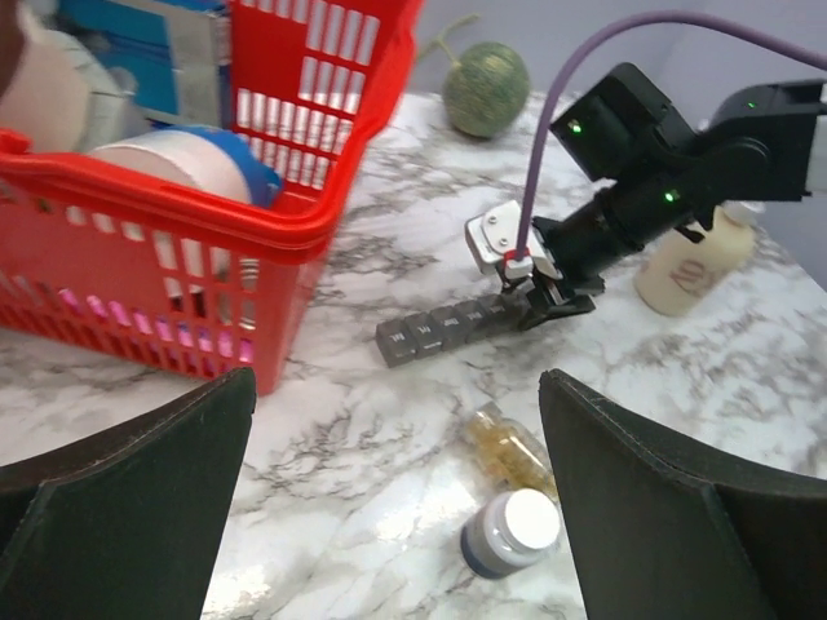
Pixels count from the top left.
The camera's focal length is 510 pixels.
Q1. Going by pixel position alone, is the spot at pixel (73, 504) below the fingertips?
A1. Yes.

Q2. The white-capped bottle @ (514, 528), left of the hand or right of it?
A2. Right.

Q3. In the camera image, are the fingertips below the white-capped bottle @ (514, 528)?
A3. No.

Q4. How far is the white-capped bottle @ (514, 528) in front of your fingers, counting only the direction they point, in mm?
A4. 22mm or so.

